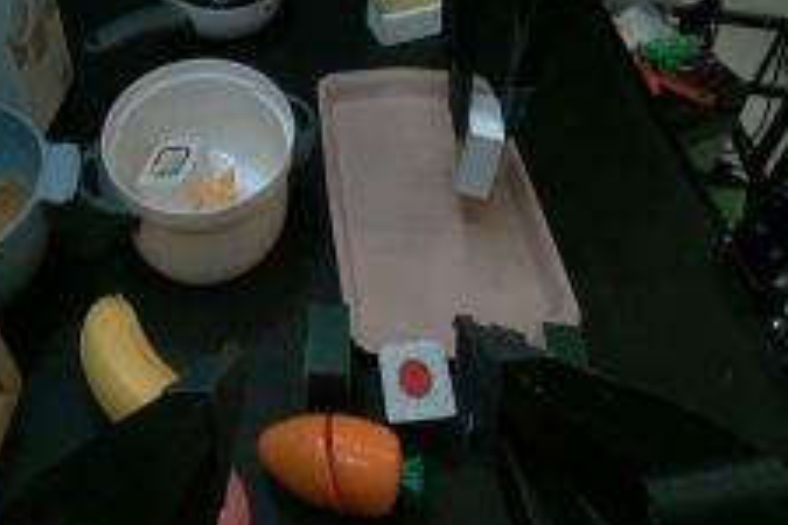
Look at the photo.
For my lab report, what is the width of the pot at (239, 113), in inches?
5.0 inches
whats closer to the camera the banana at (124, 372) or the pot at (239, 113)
The banana
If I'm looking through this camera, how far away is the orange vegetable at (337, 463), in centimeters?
27.5 centimeters
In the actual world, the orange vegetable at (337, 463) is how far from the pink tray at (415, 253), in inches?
6.4 inches
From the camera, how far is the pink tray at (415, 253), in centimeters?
40.5 centimeters
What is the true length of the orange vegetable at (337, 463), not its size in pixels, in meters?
0.075 meters
